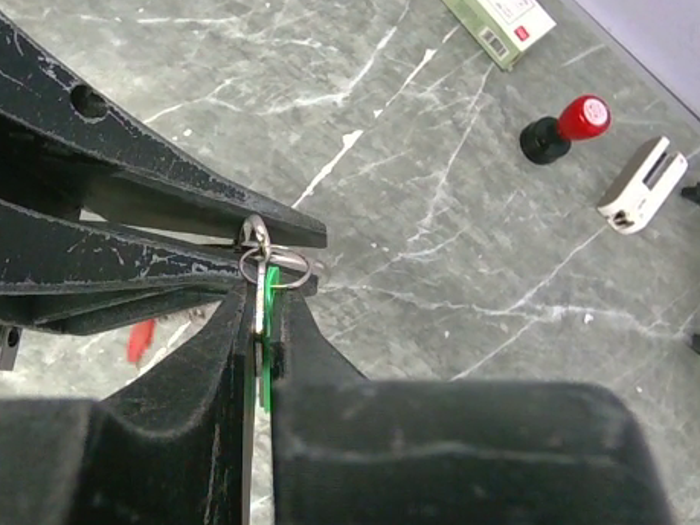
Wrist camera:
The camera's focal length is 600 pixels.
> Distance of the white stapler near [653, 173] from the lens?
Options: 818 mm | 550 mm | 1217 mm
550 mm
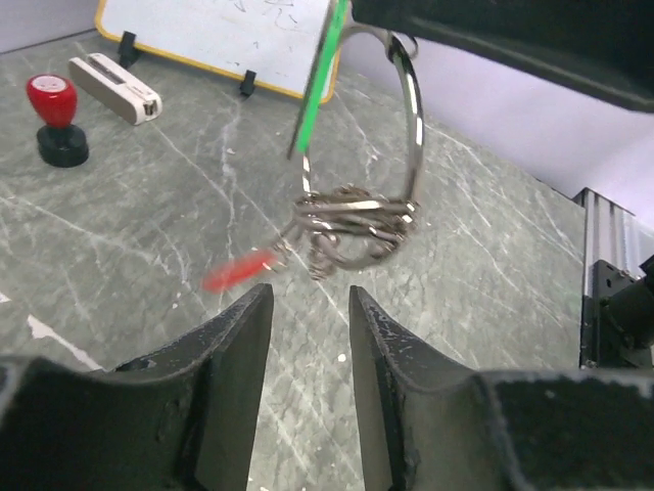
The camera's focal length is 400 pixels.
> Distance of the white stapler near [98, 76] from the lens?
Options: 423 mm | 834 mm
423 mm
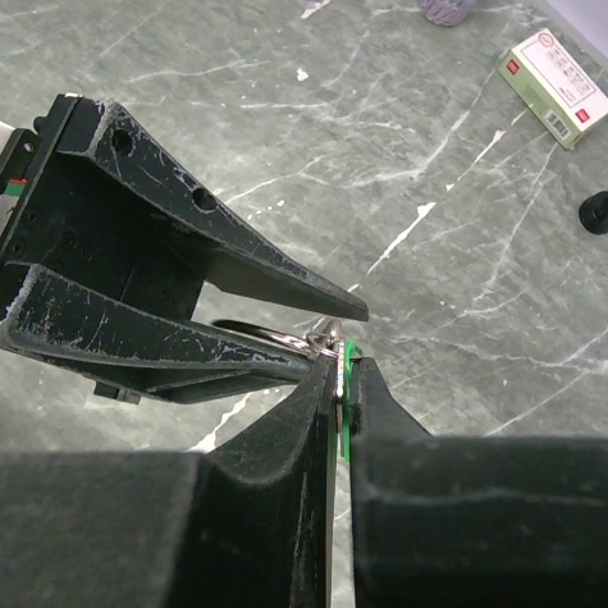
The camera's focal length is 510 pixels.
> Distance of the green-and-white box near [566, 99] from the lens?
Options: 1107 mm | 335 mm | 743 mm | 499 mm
499 mm
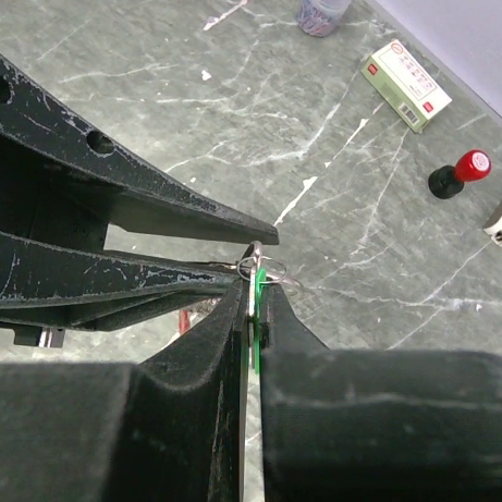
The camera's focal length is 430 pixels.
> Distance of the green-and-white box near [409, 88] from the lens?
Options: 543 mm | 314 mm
543 mm
